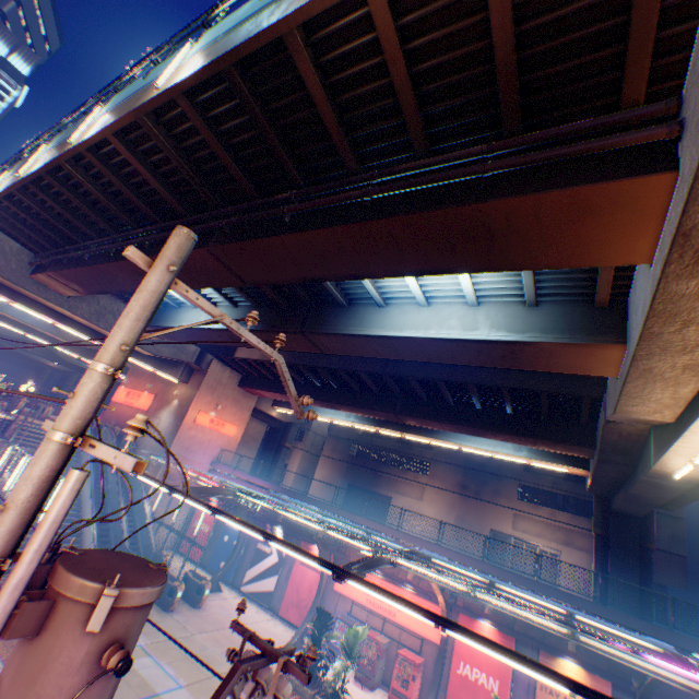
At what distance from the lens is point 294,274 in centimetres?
1111

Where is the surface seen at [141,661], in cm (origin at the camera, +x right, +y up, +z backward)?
(-813, -1219, -1366)

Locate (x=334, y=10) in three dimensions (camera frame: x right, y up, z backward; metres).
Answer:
(-0.26, 6.00, -6.19)

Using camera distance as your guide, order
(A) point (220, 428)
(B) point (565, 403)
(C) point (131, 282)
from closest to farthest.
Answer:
(C) point (131, 282)
(B) point (565, 403)
(A) point (220, 428)

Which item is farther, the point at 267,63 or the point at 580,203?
the point at 267,63

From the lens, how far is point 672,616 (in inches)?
586

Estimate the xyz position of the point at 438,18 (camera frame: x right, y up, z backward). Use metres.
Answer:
(1.48, 5.51, -5.81)

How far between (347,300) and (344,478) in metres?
37.1

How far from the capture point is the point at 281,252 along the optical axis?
33.5 feet

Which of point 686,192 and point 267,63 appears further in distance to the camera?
point 267,63

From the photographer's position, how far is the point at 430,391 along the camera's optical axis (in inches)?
886

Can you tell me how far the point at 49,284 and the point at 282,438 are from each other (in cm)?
2600

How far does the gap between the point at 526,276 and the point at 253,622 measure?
2304cm

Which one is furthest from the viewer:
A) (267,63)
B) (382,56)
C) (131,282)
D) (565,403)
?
(565,403)

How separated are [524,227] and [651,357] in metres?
4.46

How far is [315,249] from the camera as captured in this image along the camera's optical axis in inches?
376

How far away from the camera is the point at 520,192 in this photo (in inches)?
248

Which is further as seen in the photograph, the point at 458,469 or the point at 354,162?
the point at 458,469

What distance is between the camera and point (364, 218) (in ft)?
26.5

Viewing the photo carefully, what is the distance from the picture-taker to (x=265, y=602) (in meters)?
22.5

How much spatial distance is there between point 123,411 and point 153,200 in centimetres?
2734

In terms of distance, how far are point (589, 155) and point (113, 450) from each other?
25.8 feet

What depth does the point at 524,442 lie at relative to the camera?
67.5ft
